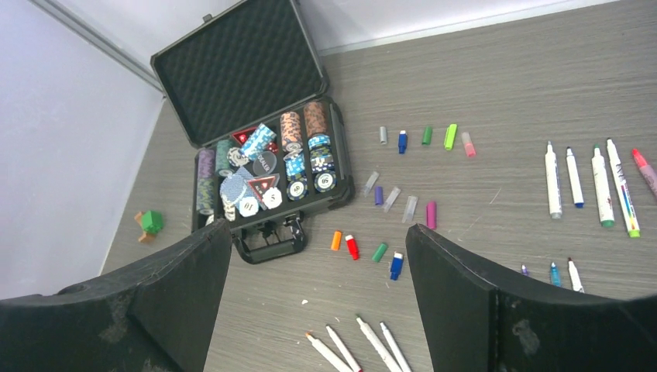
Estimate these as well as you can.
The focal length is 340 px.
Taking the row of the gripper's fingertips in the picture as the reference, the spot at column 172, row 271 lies below it.
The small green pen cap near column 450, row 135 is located 44.5 centimeters from the end effector's fingertips.
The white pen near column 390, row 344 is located 38.6 centimeters from the end effector's fingertips.
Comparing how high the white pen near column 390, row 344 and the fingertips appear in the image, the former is lower.
